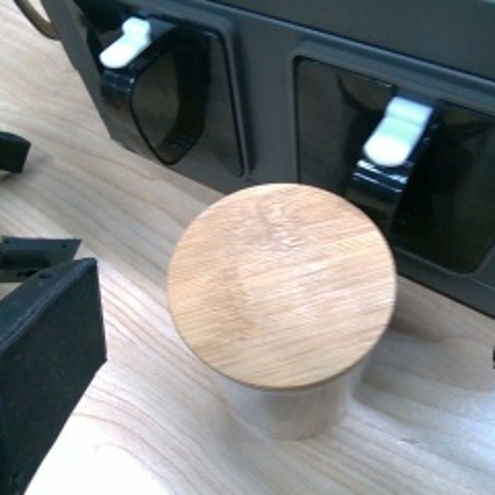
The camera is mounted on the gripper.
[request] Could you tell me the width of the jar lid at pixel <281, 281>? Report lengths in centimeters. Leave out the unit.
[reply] 6.7
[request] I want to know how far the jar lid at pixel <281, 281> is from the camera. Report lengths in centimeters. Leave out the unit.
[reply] 13.3
